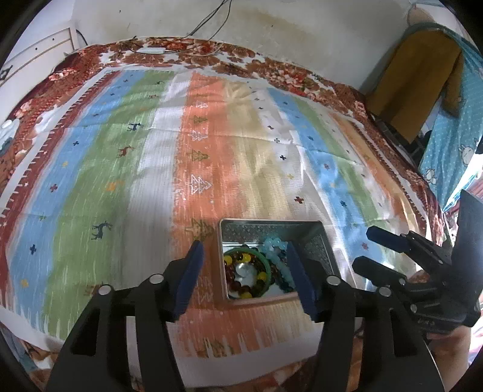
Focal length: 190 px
Hey, which is nearer the camera, the silver metal tin at (272, 225) or the floral bedspread at (272, 65)?
Answer: silver metal tin
How far off is the surface at (180, 137) from whoever took this picture? In mm, please. Just the number.
Answer: 349
The striped cloth at (212, 136) is less than 210 millimeters from camera, true? Yes or no?
Answer: No.
For this image, is the surface at (373, 199) less than 690 millimeters away from the camera? Yes or no?
Answer: Yes.
From where the camera sits, does the surface at (398, 208) lie nearer than the surface at (224, 338)? Yes or no?
Answer: No.
